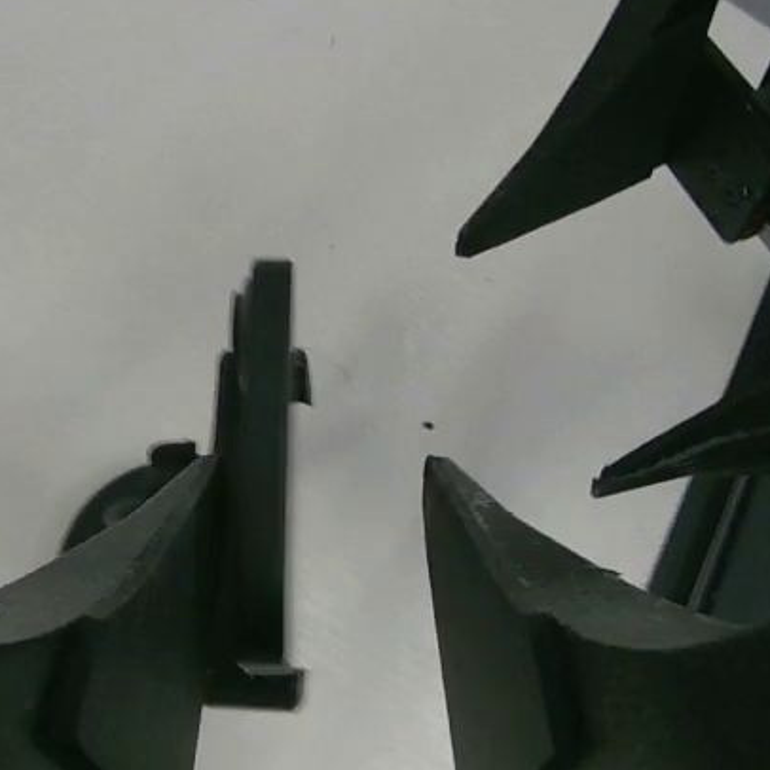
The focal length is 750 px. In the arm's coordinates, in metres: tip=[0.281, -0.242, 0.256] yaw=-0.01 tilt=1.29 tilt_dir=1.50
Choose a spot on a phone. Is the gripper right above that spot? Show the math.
Phone: pixel (268, 492)
Going straight down, the gripper lands at: (234, 606)
Offset right in the image ~ -0.013 m (measured in the arm's xy plane; from this camera angle, the point appears right of the landing spot)
Offset up in the image ~ -0.009 m (measured in the arm's xy plane; from this camera angle, the point appears above the landing spot)
Image right, in the arm's axes = (cos(yaw), sin(yaw)) = (cos(-0.01), sin(-0.01)) = (1.000, -0.010)
Image up, in the arm's axes = (-sin(yaw), cos(yaw)) = (0.010, 1.000)
Move = offset right * image right + offset up * image up = -0.013 * (1.000, -0.010) + (-0.009) * (0.010, 1.000) = (-0.013, -0.009) m
Target = tip + move = (0.281, -0.242) + (-0.013, -0.009) = (0.268, -0.251) m
Distance to move = sqrt((-0.013)**2 + (-0.009)**2) = 0.016 m
Lined up (within 0.02 m)? 0.016 < 0.02, so yes
